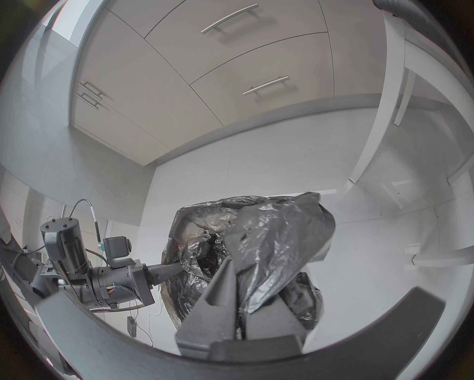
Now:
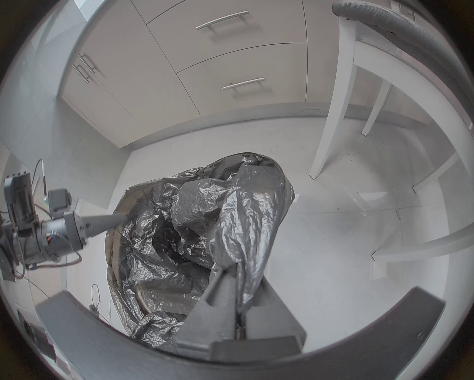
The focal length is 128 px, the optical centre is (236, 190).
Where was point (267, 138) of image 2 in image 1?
[298, 140]
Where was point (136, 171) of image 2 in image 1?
[164, 187]
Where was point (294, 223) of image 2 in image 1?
[338, 234]
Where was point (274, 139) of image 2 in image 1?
[305, 141]
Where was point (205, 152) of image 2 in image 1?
[233, 162]
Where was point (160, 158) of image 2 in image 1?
[186, 172]
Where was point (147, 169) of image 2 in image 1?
[175, 184]
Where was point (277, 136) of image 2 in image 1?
[309, 137]
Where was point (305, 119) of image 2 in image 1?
[334, 113]
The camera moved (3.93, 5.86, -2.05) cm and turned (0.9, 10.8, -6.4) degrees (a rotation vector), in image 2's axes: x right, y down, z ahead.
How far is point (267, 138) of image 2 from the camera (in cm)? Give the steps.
Match in image 1: (298, 140)
Lens distortion: too large to triangulate
Estimated depth ≈ 51.6 cm
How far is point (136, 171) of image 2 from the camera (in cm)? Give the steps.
Match in image 1: (164, 187)
Lens distortion: too large to triangulate
Estimated depth ≈ 71.9 cm
